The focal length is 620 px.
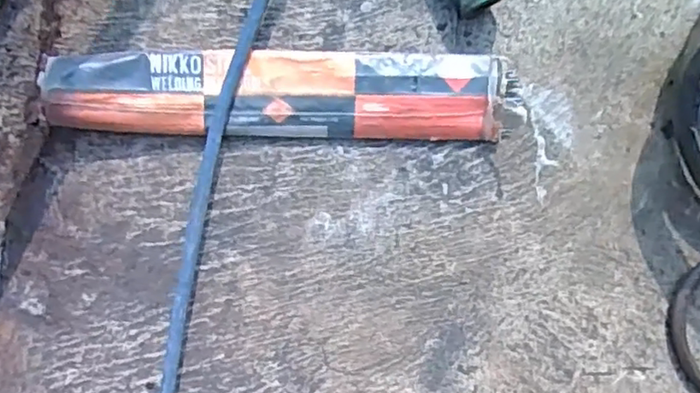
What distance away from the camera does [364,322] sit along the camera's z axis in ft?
1.382

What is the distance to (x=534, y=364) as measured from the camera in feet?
1.414

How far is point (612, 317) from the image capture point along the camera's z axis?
1.431 feet

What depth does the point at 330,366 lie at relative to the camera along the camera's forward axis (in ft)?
1.373

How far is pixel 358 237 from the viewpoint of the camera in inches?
16.61

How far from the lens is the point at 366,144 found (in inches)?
16.67

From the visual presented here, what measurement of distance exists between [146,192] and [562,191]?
11.18 inches

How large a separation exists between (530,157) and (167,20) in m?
0.266

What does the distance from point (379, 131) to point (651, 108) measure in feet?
0.618

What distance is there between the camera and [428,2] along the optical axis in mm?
430

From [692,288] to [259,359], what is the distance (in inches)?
11.57

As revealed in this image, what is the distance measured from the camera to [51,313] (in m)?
0.402

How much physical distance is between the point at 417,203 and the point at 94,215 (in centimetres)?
22.0

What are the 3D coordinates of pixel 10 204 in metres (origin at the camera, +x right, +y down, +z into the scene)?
(-0.231, 0.005, 0.403)

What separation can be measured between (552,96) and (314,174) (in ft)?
0.564

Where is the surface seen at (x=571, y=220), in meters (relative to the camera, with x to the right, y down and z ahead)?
(0.150, 0.016, 0.435)

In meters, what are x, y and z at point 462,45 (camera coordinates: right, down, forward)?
(0.076, -0.104, 0.432)

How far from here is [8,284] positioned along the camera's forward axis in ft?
1.315
